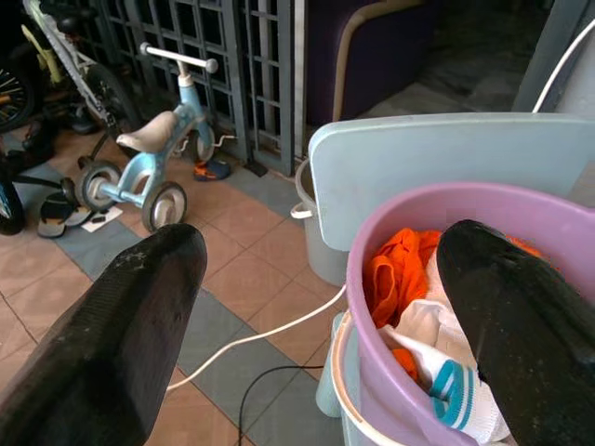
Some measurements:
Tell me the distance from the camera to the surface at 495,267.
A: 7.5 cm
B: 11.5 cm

A: 7.5 cm

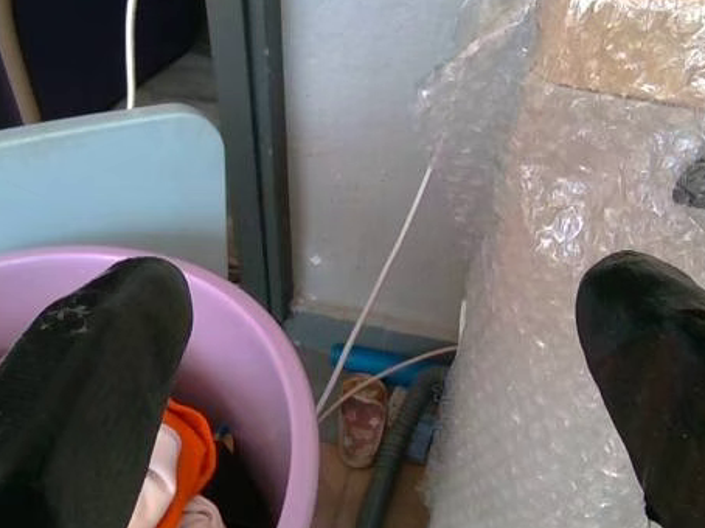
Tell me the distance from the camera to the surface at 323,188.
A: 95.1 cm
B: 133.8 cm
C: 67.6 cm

A: 95.1 cm

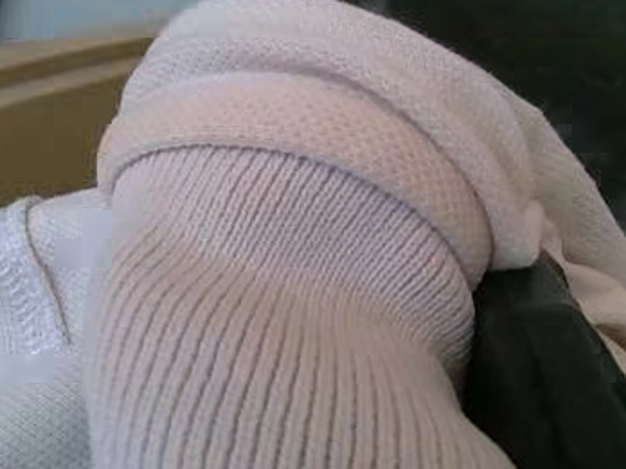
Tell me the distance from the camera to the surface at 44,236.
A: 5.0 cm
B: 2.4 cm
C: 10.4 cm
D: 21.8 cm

C: 10.4 cm

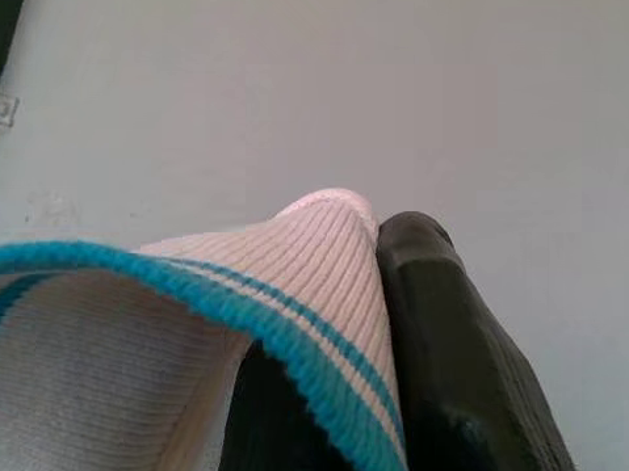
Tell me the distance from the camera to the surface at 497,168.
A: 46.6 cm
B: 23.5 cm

A: 46.6 cm

